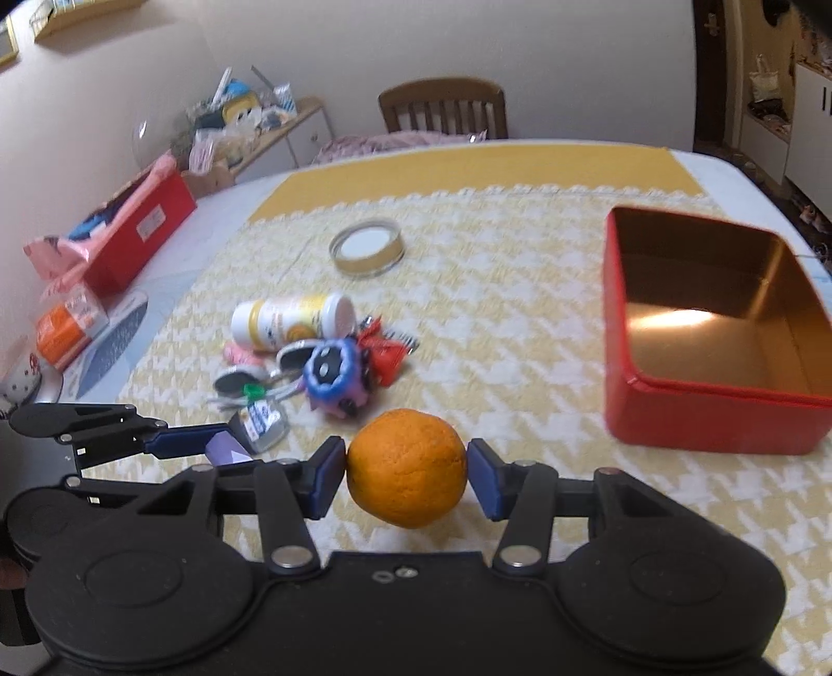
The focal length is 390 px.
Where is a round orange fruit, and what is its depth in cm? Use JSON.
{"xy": [407, 468], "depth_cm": 12.7}
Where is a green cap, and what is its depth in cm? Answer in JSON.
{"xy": [254, 392], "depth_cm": 29.1}
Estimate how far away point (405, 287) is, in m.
0.356
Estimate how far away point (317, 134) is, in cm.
109.4
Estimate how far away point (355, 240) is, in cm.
39.3
